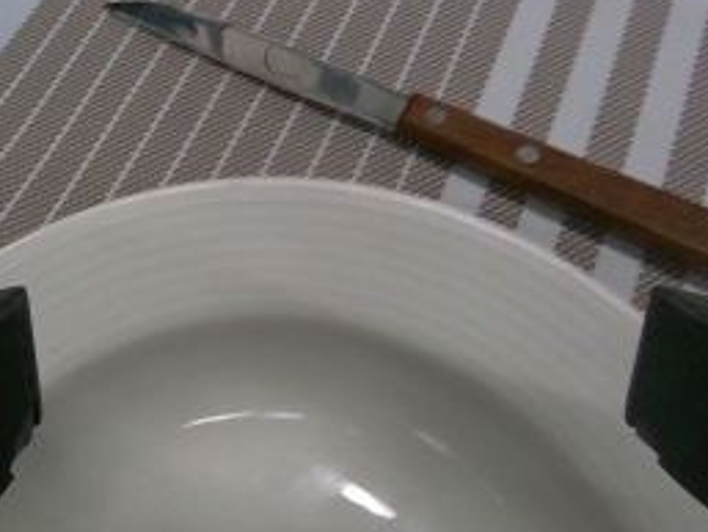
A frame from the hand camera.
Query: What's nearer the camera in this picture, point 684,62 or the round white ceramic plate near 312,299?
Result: the round white ceramic plate near 312,299
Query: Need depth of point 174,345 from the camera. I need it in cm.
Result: 12.7 centimetres
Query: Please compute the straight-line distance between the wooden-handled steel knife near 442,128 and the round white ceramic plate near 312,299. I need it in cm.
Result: 7.1 centimetres
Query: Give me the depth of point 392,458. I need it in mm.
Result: 137 millimetres
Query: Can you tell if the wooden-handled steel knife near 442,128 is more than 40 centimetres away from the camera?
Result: no
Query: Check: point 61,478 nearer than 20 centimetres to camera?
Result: yes
